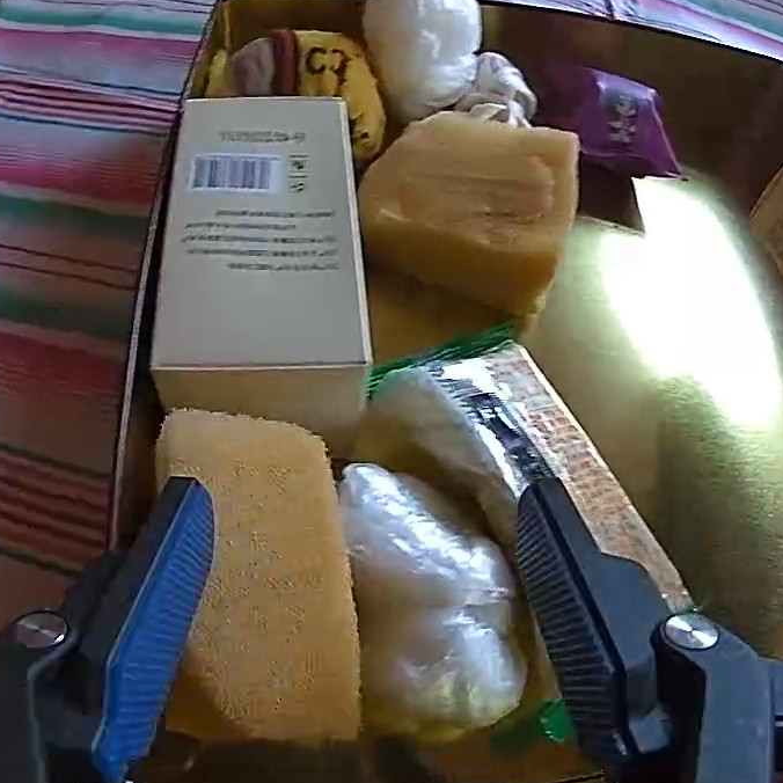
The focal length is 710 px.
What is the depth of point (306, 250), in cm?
17.6
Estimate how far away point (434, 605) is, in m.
0.143
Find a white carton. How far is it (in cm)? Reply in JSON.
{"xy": [264, 248], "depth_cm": 17.5}
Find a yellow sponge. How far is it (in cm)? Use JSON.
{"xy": [264, 584], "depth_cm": 12.1}
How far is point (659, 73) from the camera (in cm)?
29.9
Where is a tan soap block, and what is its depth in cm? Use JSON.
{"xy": [473, 213], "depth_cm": 21.5}
